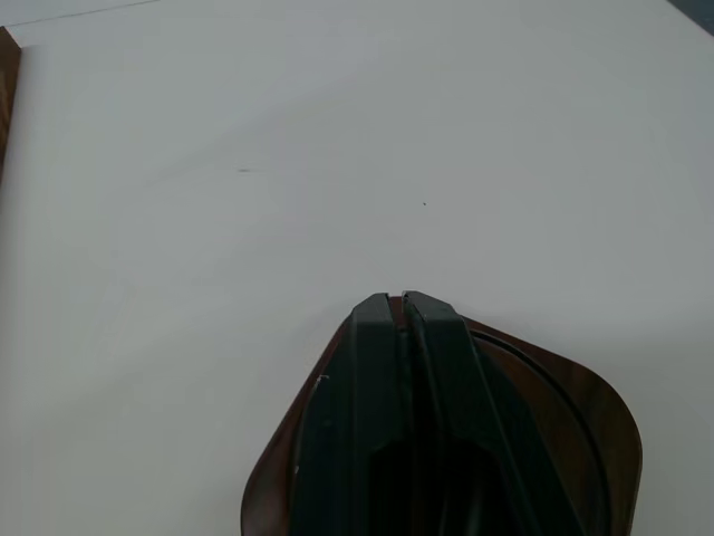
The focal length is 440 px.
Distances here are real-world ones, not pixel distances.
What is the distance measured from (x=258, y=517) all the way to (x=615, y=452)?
70 millimetres

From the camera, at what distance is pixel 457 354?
6.8 cm

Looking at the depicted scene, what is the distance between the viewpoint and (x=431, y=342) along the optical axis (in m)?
0.07

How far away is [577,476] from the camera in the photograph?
0.08m

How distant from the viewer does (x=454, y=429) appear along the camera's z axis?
58mm

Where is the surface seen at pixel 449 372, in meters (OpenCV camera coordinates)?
(0.015, 0.016, 0.065)

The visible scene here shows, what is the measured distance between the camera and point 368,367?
0.07 meters

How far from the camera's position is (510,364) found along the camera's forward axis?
0.10 metres

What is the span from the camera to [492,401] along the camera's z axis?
6.2 cm

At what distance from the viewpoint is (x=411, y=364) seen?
0.237 ft

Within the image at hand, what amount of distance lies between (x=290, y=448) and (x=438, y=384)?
42mm

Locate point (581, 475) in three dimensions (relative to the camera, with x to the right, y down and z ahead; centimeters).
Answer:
(4.3, 3.9, 8.1)

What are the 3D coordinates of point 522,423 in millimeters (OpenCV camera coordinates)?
(24, 22, 61)

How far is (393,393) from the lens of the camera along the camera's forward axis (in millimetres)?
61
